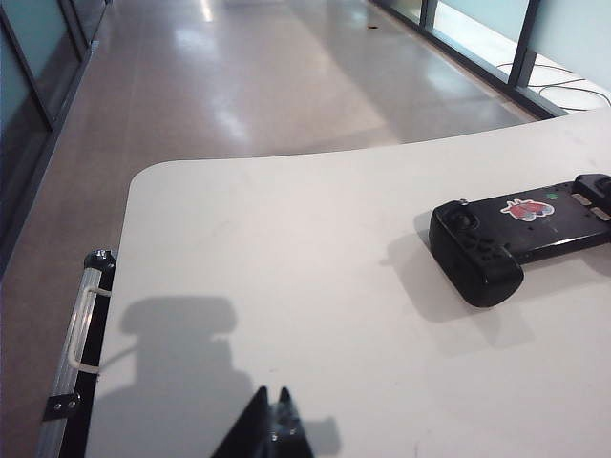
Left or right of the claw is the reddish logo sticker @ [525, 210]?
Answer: right
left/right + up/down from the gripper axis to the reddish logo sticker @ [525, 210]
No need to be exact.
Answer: right: 22 centimetres / down: 11 centimetres
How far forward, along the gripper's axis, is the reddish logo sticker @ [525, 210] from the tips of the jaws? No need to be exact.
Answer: about 32 centimetres
